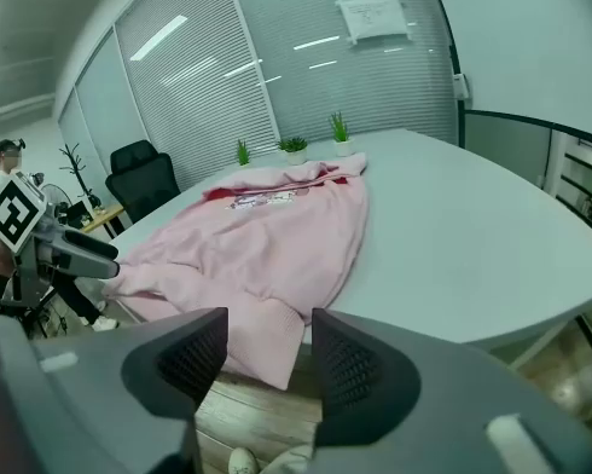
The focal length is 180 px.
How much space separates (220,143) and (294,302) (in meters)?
1.275

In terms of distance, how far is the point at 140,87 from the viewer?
852mm

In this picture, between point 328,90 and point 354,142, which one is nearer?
point 354,142

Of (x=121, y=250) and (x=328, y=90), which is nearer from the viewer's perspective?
(x=121, y=250)

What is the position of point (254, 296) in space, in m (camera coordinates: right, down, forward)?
(-0.034, 0.051, 0.149)

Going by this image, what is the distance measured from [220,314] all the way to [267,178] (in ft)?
1.146

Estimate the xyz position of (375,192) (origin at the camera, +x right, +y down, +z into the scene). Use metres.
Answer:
(0.128, -0.069, 0.282)

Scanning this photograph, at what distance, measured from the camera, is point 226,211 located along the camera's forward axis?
0.352 meters

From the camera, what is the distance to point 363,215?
0.218m

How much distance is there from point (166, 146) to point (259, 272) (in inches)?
63.08

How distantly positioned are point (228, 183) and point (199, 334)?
1.350 feet

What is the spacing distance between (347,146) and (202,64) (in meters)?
1.116

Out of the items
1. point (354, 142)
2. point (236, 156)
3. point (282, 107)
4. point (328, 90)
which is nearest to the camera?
point (354, 142)

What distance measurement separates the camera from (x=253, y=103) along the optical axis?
0.905 metres

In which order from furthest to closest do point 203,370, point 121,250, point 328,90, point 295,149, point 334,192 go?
1. point 328,90
2. point 295,149
3. point 121,250
4. point 334,192
5. point 203,370

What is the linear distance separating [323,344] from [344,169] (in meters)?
0.322

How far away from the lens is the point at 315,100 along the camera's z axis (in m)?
0.862

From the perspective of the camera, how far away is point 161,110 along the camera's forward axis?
0.970 meters

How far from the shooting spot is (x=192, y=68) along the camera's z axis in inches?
30.66

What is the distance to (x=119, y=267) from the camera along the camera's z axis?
183mm

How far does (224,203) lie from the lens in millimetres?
402

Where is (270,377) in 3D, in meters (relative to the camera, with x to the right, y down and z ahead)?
(-0.014, 0.089, 0.101)

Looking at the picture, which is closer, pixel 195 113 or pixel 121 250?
pixel 121 250
